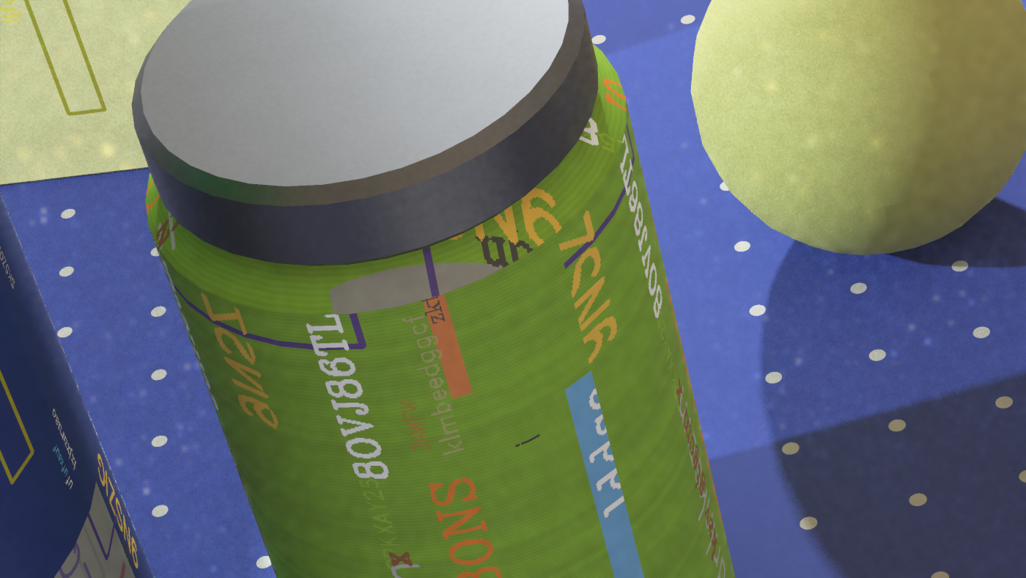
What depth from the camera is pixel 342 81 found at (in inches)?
18.02

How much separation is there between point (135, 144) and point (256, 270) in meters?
0.23

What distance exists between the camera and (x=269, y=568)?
582 millimetres

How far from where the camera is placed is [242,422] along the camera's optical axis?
18.91 inches

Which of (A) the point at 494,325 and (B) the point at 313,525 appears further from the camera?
(B) the point at 313,525

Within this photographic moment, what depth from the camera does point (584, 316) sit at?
46.5 cm

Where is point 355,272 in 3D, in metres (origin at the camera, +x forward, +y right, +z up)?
(0.449, -0.023, 0.002)

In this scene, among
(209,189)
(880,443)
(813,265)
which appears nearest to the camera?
(209,189)

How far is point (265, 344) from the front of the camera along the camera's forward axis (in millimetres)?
459

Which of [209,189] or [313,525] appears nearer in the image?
[209,189]

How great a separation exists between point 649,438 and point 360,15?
0.08 metres

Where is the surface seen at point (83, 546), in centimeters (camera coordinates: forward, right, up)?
(46.1, -6.3, -3.8)

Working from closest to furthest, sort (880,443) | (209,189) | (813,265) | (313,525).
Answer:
(209,189)
(313,525)
(880,443)
(813,265)

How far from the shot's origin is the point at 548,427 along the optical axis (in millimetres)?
470

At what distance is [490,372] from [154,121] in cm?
6.2

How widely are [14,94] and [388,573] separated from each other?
0.23 m

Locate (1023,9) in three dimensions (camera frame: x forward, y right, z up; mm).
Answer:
(589, 96, 53)

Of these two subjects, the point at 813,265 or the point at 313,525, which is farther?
the point at 813,265

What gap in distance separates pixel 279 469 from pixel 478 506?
3.2 cm

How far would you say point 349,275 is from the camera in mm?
449

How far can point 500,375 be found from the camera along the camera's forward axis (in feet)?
1.51

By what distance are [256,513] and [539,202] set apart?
84 mm

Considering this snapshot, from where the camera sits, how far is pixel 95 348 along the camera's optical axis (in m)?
0.64
